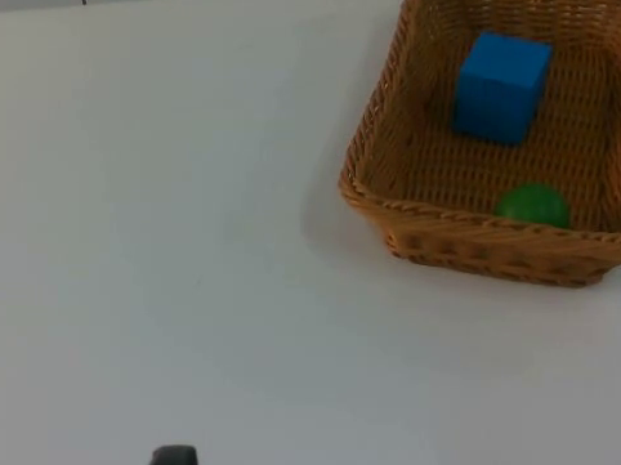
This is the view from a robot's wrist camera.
Query: How wide is the blue cube, for grasping purposes? (Unit: cm)
Result: 5.6 centimeters
Query: How far away from the viewer does the blue cube sit? (Unit: cm)
Result: 53.1 centimeters
Query: Estimate the distance from the camera to the basket. (Unit: cm)
Result: 55.1 centimeters
Query: Estimate the camera's range to the green ball. (Unit: cm)
Result: 47.5 centimeters
